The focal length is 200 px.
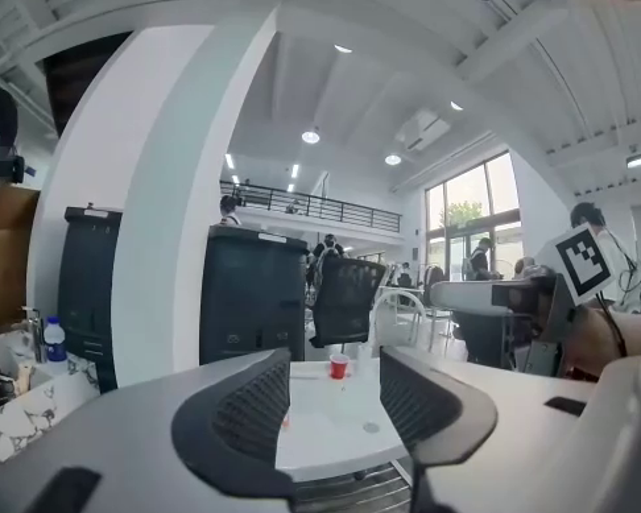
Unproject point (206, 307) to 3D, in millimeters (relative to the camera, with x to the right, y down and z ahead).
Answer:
(-472, 214, 760)

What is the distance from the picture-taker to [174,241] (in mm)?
481

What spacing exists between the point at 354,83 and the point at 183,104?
16.877 feet

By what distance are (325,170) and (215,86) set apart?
20.970 ft

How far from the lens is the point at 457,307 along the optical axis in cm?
16.4

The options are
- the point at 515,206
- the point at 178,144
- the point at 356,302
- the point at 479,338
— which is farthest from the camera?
the point at 515,206

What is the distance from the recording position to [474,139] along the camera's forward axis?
385.2 cm

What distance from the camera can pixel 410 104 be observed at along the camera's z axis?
398.4cm

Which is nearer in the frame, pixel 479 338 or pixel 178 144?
pixel 479 338

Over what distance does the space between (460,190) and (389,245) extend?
3.036 metres

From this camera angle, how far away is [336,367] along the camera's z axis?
67.5 centimetres

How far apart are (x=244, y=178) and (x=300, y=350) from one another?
21.449ft

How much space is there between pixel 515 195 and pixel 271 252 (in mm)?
5650

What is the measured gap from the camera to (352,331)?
1.351 metres

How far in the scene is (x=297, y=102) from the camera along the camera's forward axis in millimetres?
4580

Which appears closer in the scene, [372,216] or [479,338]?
[479,338]

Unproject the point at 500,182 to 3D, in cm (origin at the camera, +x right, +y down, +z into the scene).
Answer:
(459.5, -187.9, 377.3)

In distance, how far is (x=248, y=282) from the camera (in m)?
0.845

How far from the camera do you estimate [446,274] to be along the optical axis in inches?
207.97

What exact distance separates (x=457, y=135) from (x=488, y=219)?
2.519m

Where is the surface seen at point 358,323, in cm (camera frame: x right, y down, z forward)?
(27.0, 49.3, 139.5)

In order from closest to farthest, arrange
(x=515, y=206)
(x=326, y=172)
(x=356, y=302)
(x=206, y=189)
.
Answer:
(x=206, y=189)
(x=356, y=302)
(x=515, y=206)
(x=326, y=172)

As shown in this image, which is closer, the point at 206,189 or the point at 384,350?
the point at 384,350
